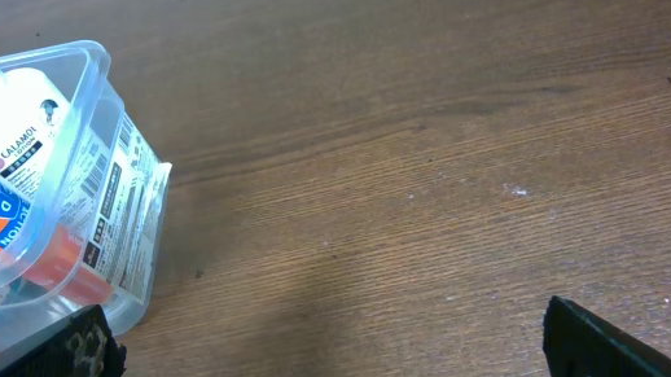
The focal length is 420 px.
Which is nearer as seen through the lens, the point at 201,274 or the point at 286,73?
the point at 201,274

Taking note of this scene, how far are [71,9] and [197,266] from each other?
1.228ft

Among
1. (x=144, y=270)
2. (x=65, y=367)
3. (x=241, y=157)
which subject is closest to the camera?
(x=65, y=367)

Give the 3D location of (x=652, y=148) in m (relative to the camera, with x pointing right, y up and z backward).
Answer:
(0.173, 0.022, -0.238)

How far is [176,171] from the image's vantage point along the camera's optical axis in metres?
0.282

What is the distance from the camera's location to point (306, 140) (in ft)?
0.916

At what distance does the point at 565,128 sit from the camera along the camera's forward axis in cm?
25.4

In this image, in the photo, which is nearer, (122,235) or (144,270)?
(122,235)

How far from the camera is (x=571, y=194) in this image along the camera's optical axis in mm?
230

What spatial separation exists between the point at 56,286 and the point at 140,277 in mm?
61

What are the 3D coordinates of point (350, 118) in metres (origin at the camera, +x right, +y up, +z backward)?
(0.010, 0.047, -0.284)

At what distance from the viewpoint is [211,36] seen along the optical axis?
0.363 meters

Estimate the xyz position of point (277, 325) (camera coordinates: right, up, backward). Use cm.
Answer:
(-3.0, -7.0, -21.5)

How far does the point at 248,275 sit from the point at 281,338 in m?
0.041

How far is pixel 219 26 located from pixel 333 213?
0.228m

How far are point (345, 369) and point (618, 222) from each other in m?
0.154

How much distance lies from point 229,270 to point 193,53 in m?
0.211

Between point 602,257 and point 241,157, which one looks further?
point 241,157

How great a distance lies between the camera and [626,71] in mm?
270

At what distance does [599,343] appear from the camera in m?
0.076

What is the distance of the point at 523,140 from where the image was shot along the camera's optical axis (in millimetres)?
253

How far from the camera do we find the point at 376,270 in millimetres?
223

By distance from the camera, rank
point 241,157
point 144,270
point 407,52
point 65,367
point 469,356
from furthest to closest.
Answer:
point 407,52 > point 241,157 > point 144,270 > point 469,356 > point 65,367
